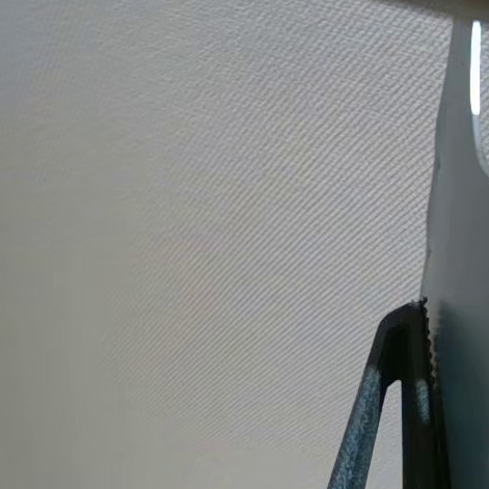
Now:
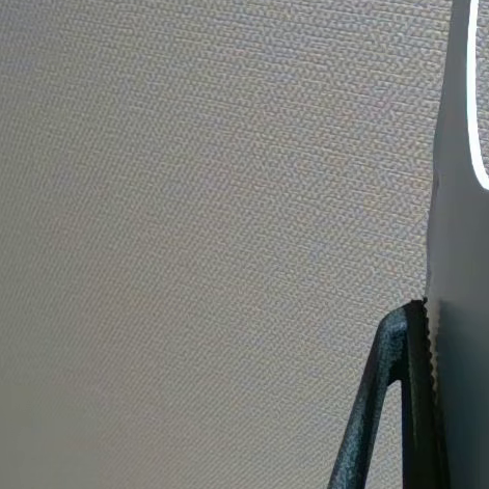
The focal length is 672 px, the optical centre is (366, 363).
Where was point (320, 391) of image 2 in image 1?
[103, 240]
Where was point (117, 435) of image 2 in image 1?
out of view
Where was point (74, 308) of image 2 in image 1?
out of view
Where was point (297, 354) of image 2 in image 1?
[78, 207]
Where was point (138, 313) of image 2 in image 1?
out of view
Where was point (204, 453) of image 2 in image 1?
[30, 297]
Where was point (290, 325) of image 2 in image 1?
[66, 181]
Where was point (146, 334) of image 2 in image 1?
out of view
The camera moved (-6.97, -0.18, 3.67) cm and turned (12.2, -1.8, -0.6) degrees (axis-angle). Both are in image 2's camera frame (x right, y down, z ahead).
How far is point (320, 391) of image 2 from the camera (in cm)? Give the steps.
Same point in image 1: (103, 240)
Lens distortion: small
Corrected for the turn = (103, 240) rotated by (-12.2, 1.8, 0.6) degrees = (132, 382)
Disparity in x = 132 - 320 = -188 px
Pixels from centre = 132 - 366 = -234 px
Depth = (focal length · move right - pixels from centre · move ahead) / disparity = (672 · (-6.97) - (-234) · 3.67) / (-188) = (-4683.84 - (-858.78)) / (-188) = -3825.06 / (-188) = 20.3 cm
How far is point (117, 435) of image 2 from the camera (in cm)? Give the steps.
Same point in image 1: out of view, so can't triangulate
Depth ≈ 25.3 cm
